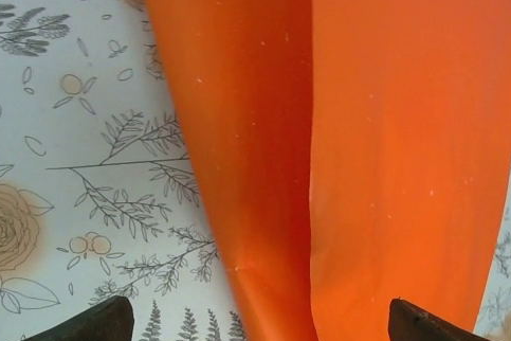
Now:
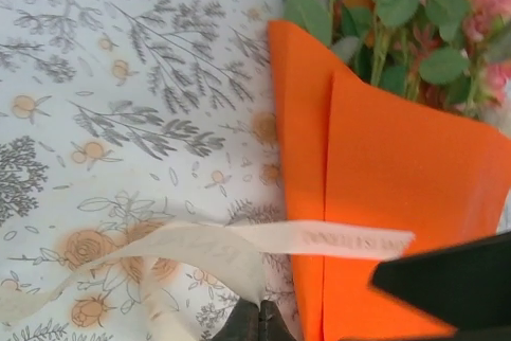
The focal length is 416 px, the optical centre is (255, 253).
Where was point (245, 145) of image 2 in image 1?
[109, 19]
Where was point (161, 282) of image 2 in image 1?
[19, 269]
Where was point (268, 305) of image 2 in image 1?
on the gripper
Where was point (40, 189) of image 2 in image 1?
out of view
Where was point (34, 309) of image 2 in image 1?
out of view
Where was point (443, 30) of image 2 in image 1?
out of view
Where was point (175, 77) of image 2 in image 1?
out of view
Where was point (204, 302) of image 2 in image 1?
[97, 281]
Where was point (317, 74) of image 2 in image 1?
out of view
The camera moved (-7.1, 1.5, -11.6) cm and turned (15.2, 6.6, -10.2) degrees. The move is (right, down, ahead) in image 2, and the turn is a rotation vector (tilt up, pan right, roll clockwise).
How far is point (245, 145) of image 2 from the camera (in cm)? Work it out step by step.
Match in image 1: (109, 19)
Lens distortion: small
Corrected for the turn = (109, 19) rotated by (-15.2, -6.6, 10.2) degrees = (105, 118)
Parallax in x = 105 − 245 = -140 px
Pixels from centre = 105 − 255 = -150 px
Depth = (focal length × move right − pixels from centre × move ahead) / parallax = (416 × (-7.1) − (-150) × (-11.6)) / (-140) = (-2953.6 − 1740) / (-140) = -4693.6 / (-140) = 33.5 cm
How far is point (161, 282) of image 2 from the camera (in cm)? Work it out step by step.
Match in image 1: (19, 269)
Lens distortion: small
Corrected for the turn = (19, 269) rotated by (-15.2, -6.6, 10.2) degrees = (-68, 336)
Parallax in x = -68 − 161 = -229 px
Pixels from centre = -68 − 255 = -323 px
Depth = (focal length × move right − pixels from centre × move ahead) / parallax = (416 × (-7.1) − (-323) × (-11.6)) / (-229) = (-2953.6 − 3746.8) / (-229) = -6700.4 / (-229) = 29.3 cm
